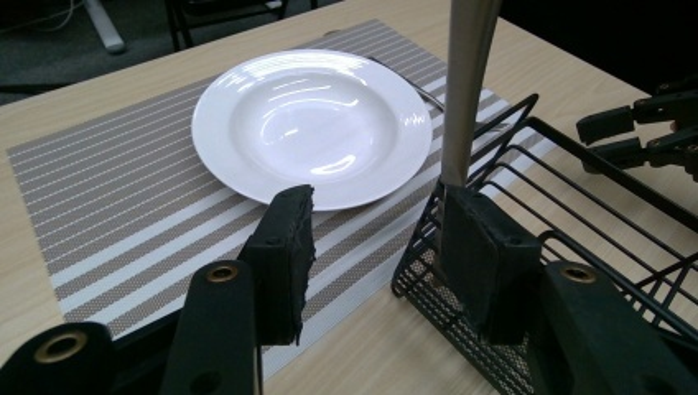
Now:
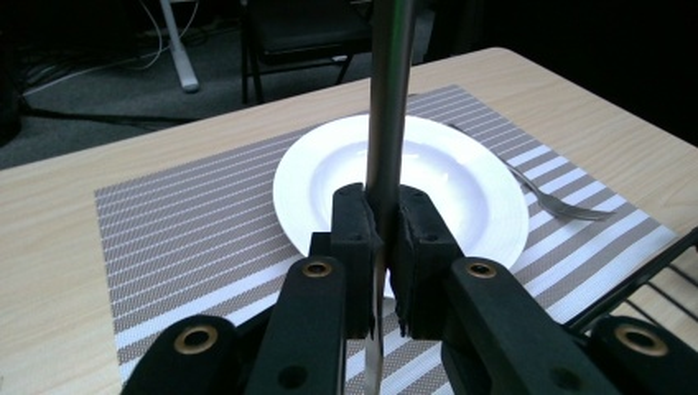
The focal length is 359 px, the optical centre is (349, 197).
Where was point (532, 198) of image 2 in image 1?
[442, 119]
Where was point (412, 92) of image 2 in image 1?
[335, 29]
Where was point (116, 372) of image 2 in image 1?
[55, 307]
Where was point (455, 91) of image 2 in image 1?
[375, 25]
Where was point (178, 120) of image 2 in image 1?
hidden
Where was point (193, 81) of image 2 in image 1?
[117, 41]
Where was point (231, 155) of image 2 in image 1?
[151, 103]
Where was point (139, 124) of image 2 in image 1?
hidden
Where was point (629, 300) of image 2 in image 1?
[520, 196]
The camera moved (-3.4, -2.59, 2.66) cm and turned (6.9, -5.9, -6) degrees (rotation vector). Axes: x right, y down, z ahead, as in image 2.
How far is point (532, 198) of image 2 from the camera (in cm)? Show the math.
Same point in image 1: (442, 119)
Lens distortion: small
Corrected for the turn = (442, 119) rotated by (-6.9, 5.9, 6) degrees = (486, 174)
Disparity in x = 486 − 532 = -46 px
Pixels from centre = 486 − 349 = 137 px
Depth = (focal length × move right − pixels from centre × move ahead) ÷ disparity = (359 × (-3.4) − 137 × 2.66) ÷ (-46) = (-1220.6 − 364.42) ÷ (-46) = -1585.02 ÷ (-46) = 34.5 cm
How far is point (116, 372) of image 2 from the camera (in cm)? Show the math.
Same point in image 1: (55, 307)
Lens distortion: small
Corrected for the turn = (55, 307) rotated by (-6.9, 5.9, 6) degrees = (91, 317)
Disparity in y = 317 − 372 = -55 px
Pixels from centre = 317 − 197 = 120 px
Depth = (focal length × move down − pixels from centre × move ahead) ÷ disparity = (359 × (-2.59) − 120 × 2.66) ÷ (-55) = (-929.81 − 319.2) ÷ (-55) = -1249.01 ÷ (-55) = 22.7 cm
